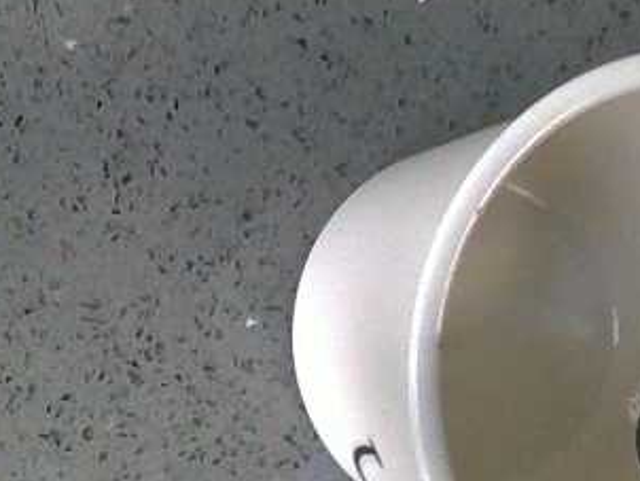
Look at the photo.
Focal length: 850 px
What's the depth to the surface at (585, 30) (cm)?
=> 22 cm
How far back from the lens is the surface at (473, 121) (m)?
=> 0.21 m
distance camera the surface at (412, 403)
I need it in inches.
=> 4 in
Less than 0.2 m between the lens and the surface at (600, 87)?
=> yep
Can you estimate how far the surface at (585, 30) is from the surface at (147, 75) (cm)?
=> 11 cm
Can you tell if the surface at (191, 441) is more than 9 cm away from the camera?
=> yep
